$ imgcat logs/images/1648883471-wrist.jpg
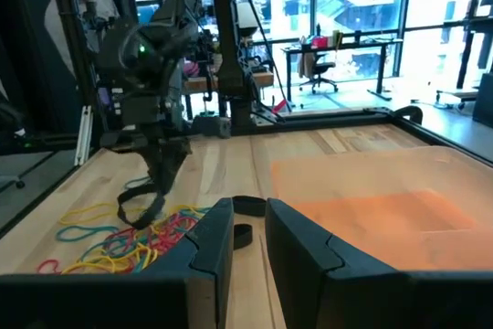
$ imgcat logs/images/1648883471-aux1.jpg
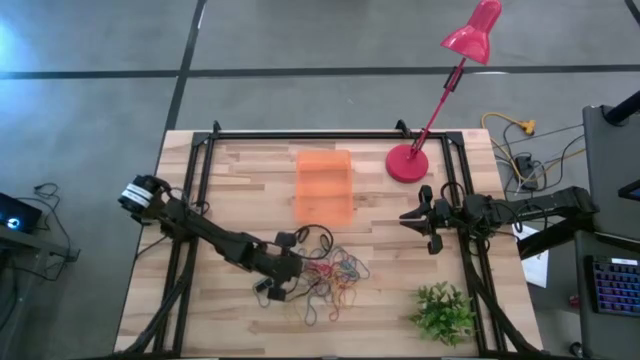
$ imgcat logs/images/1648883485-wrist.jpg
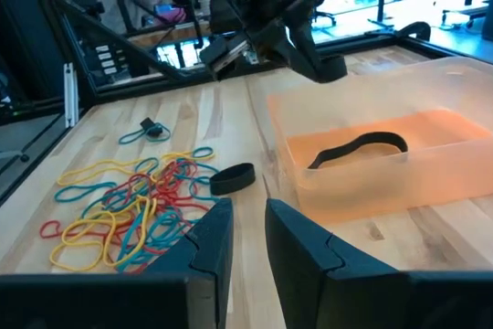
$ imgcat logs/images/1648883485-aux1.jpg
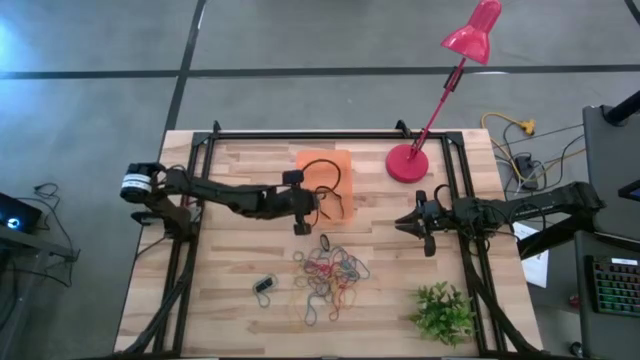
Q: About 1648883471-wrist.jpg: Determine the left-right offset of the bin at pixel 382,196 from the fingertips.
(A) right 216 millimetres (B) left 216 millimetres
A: A
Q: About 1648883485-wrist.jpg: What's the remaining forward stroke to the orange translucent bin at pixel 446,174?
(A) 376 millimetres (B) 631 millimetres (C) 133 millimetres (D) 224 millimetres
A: C
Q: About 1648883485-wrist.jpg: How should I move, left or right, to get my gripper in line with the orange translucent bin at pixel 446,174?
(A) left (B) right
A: B
